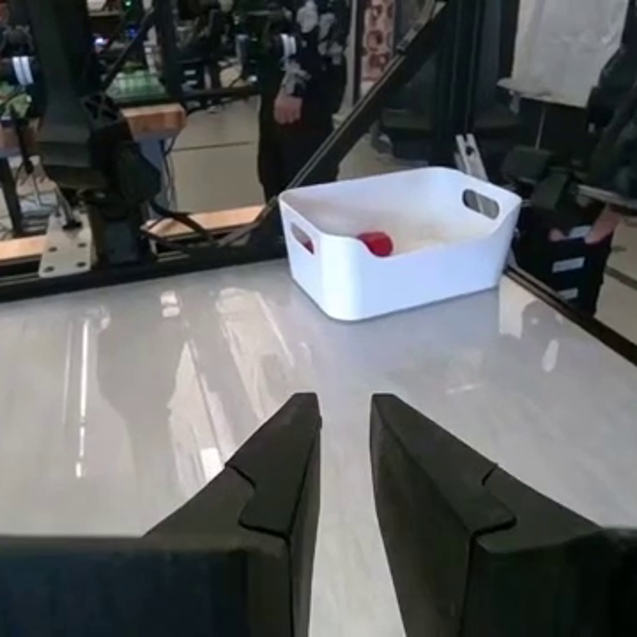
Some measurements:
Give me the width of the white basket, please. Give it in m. 0.203
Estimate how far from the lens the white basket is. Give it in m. 0.489
